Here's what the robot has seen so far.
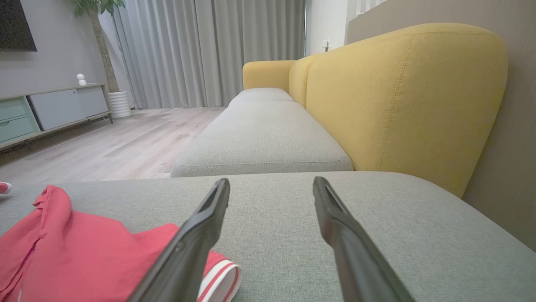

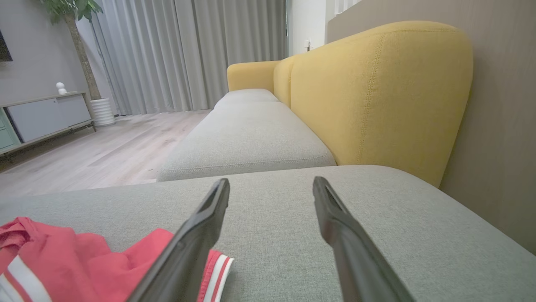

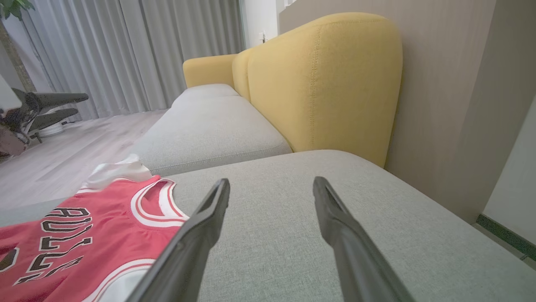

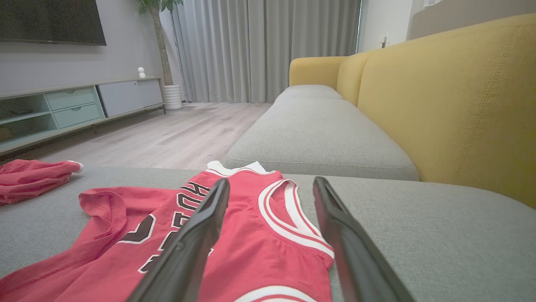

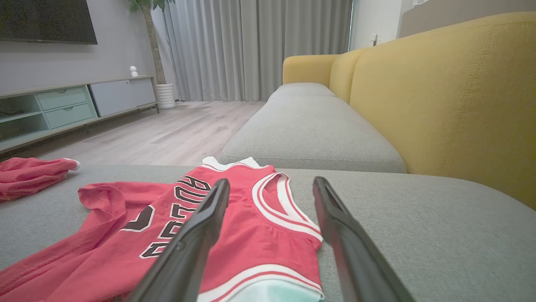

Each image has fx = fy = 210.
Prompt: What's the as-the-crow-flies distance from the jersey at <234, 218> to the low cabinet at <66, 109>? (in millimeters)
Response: 2373 millimetres

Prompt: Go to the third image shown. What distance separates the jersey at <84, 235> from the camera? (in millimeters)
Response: 269 millimetres

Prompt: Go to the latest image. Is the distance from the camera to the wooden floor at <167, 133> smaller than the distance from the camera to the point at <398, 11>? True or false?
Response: False

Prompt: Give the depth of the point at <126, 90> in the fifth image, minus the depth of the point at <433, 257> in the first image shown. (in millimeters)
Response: 2133 millimetres

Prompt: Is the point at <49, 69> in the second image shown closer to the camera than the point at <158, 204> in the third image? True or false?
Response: False

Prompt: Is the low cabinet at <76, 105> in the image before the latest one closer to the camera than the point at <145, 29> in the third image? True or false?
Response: True

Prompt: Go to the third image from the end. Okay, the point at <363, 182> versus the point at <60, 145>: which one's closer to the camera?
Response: The point at <363, 182>

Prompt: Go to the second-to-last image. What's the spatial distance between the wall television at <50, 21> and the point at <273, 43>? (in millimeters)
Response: 2697 millimetres

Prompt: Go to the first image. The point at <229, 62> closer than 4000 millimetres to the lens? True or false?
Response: True

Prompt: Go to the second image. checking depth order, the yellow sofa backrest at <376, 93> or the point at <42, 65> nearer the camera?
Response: The yellow sofa backrest at <376, 93>

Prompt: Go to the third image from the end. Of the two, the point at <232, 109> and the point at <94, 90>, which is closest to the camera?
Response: The point at <232, 109>

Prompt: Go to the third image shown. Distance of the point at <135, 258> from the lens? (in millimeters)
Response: 213 millimetres

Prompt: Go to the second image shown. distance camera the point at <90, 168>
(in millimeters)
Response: 1530 millimetres

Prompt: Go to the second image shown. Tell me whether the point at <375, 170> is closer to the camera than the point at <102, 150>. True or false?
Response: True

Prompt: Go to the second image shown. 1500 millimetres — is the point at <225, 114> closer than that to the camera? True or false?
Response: True

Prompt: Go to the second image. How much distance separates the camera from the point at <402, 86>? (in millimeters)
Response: 496 millimetres

